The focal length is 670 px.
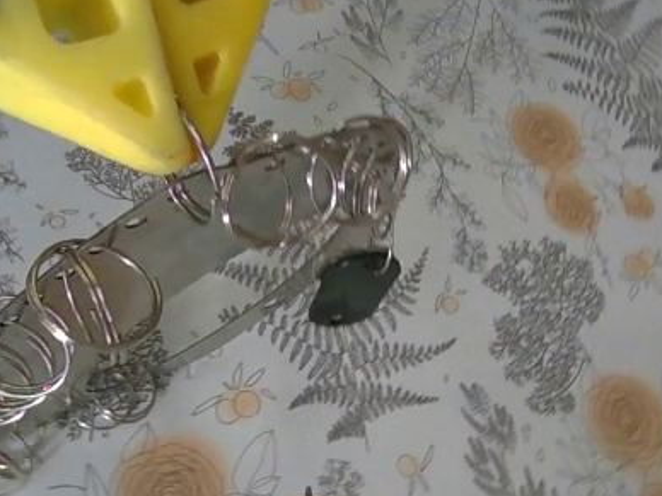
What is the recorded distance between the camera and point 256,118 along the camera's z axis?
312mm

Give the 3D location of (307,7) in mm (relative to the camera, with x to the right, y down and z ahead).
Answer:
(-12, -124, 351)

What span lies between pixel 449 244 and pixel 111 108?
23.2cm

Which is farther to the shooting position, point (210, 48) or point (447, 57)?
point (447, 57)

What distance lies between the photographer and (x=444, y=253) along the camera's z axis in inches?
11.94

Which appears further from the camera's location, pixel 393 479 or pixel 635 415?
pixel 635 415

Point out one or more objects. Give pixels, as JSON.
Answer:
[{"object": "keyring", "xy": [161, 290]}, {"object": "dark-headed key", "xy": [348, 287]}]

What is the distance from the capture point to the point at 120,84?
9.0cm

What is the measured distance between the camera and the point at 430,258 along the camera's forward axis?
0.300m

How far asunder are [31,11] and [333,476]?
205mm

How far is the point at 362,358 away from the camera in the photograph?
0.271 meters

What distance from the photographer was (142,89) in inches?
3.67

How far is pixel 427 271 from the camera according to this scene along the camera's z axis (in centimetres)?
29.7

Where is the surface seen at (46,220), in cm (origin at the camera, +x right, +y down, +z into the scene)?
(-11.5, -1.1, 26.4)

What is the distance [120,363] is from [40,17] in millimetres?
183

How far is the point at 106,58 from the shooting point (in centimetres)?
8.8

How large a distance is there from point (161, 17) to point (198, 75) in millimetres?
11

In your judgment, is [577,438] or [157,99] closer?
[157,99]
